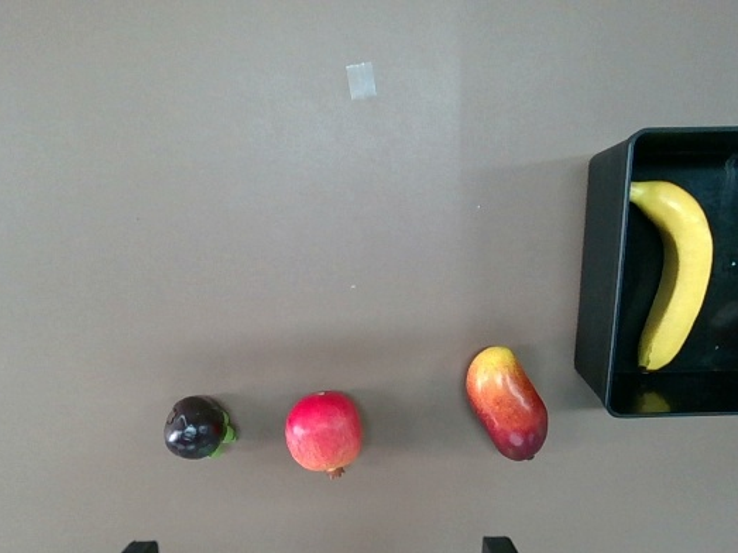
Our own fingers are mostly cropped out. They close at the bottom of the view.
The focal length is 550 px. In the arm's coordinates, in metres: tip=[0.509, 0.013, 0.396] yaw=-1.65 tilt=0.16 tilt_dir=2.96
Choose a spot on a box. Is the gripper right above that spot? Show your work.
Box: pixel (593, 282)
Where the gripper would land: (354, 307)
Error right in the image ≈ 0.225 m
Error up in the image ≈ 0.026 m
Image right, in the arm's axes = (cos(yaw), sin(yaw)) = (cos(-1.65), sin(-1.65)) = (-0.079, -0.997)
Image up, in the arm's axes = (-sin(yaw), cos(yaw)) = (0.997, -0.079)
Move = error right * image right + error up * image up = 0.225 * (-0.079, -0.997) + 0.026 * (0.997, -0.079) = (0.008, -0.226) m
Goal = tip + move = (0.509, 0.013) + (0.008, -0.226) = (0.517, -0.213) m
Length of the move = sqrt(0.008^2 + (-0.226)^2) = 0.226 m
Lined up (within 0.02 m)? 0.226 >= 0.02, so no
